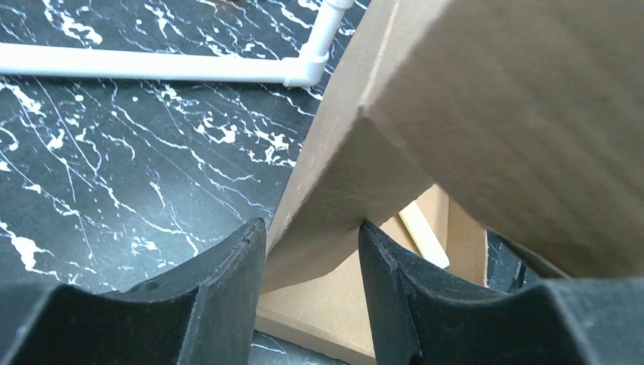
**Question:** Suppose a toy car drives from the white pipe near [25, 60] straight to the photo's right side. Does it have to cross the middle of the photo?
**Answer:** yes

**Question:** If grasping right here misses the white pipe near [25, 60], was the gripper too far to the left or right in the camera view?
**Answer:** right

